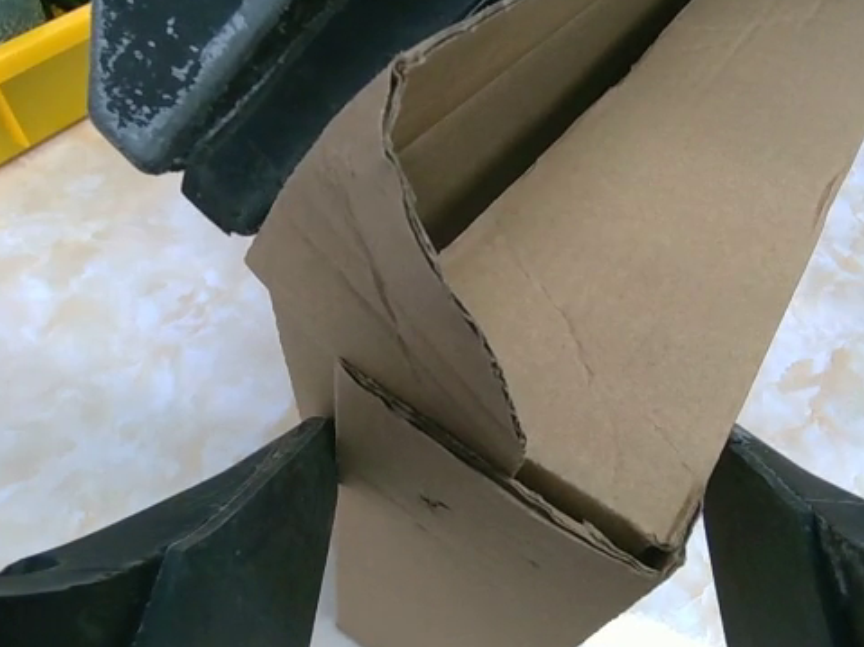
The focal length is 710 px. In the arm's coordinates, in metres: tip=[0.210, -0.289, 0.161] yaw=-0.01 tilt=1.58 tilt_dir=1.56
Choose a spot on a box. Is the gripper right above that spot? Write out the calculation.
Box: pixel (529, 264)
Going straight down, the gripper lands at: (516, 435)
Offset right in the picture ~ 0.000 m
Offset up in the picture ~ 0.014 m
Picture right, in the arm's axes = (cos(yaw), sin(yaw)) = (cos(-0.01), sin(-0.01)) = (1.000, -0.010)
Picture up, in the arm's axes = (-sin(yaw), cos(yaw)) = (0.010, 1.000)
Move = offset right * picture right + offset up * picture up = 0.000 * (1.000, -0.010) + 0.014 * (0.010, 1.000) = (0.000, 0.014) m
New position = tip + move = (0.210, -0.289) + (0.000, 0.014) = (0.210, -0.275) m
Distance to move = sqrt(0.000**2 + 0.014**2) = 0.014 m
Lined up (within 0.02 m)? 0.014 < 0.02, so yes
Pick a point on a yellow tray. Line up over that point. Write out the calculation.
Yellow tray: pixel (11, 96)
Going straight down, the gripper lands at: (516, 435)
Offset right in the picture ~ -0.269 m
Offset up in the picture ~ 0.262 m
Picture right, in the arm's axes = (cos(yaw), sin(yaw)) = (cos(-0.01), sin(-0.01)) = (1.000, -0.010)
Picture up, in the arm's axes = (-sin(yaw), cos(yaw)) = (0.010, 1.000)
Move = offset right * picture right + offset up * picture up = -0.269 * (1.000, -0.010) + 0.262 * (0.010, 1.000) = (-0.266, 0.265) m
New position = tip + move = (0.210, -0.289) + (-0.266, 0.265) = (-0.056, -0.024) m
Distance to move = sqrt((-0.266)**2 + 0.265**2) = 0.375 m
Lined up before moving (within 0.02 m)? 0.375 >= 0.02, so no
